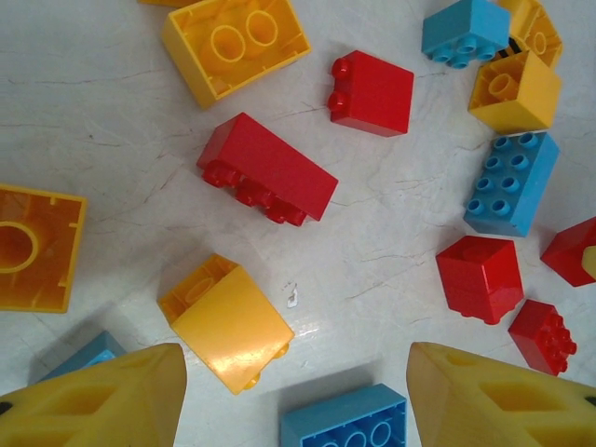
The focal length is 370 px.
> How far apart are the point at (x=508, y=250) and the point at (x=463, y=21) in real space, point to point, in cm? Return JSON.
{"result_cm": 12.6}
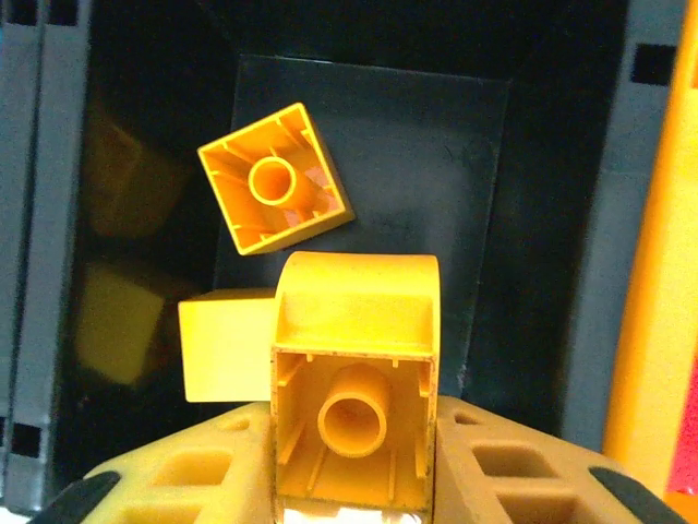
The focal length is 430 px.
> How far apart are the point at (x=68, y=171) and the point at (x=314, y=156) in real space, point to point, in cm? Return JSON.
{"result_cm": 6.8}
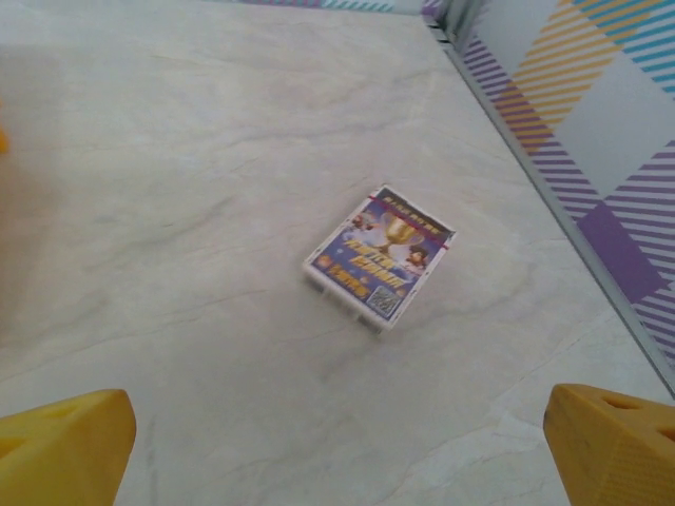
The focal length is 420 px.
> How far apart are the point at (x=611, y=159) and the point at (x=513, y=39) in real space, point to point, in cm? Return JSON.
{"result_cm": 18.1}
